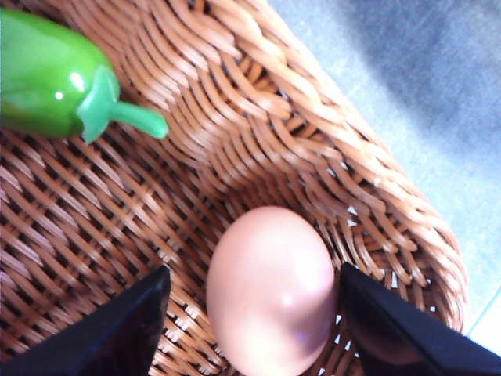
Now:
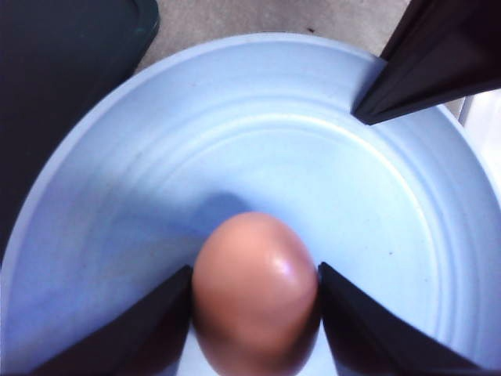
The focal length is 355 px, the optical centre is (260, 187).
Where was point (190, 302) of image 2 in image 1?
on the gripper
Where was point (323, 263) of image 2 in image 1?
on the gripper
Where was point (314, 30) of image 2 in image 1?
out of view
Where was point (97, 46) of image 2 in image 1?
out of view
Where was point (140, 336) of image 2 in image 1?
on the gripper
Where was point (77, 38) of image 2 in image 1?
out of view
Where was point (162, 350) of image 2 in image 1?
on the gripper
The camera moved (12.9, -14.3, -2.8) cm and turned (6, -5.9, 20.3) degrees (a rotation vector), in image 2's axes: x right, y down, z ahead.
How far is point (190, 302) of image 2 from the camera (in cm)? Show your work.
Match in image 1: it moves with the camera, so can't triangulate
Depth: about 11.4 cm
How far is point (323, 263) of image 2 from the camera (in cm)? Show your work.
Match in image 1: it moves with the camera, so can't triangulate
Depth: about 12.5 cm
